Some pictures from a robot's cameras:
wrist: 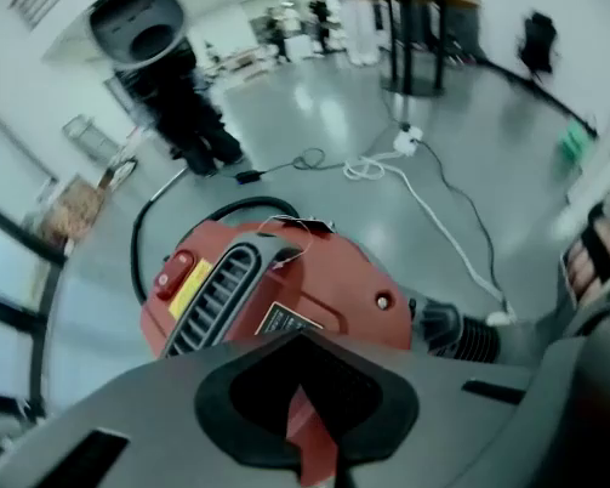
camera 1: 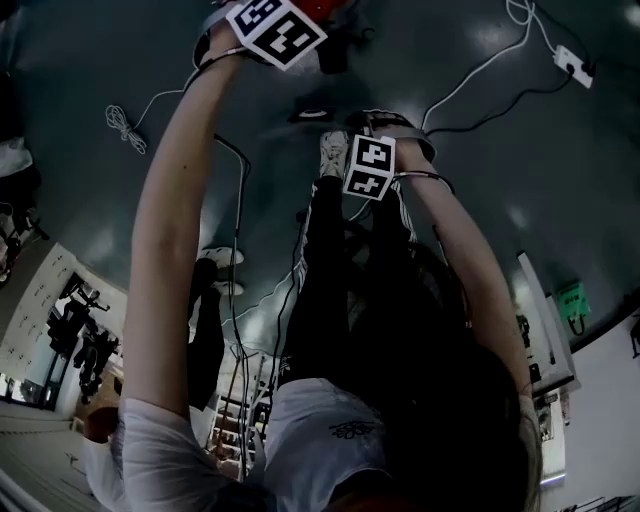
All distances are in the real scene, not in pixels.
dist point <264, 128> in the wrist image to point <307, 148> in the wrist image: 447 mm
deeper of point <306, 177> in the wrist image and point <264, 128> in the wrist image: Point <264, 128> in the wrist image
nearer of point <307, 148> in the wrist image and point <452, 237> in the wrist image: Point <452, 237> in the wrist image
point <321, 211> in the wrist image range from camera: 740 mm
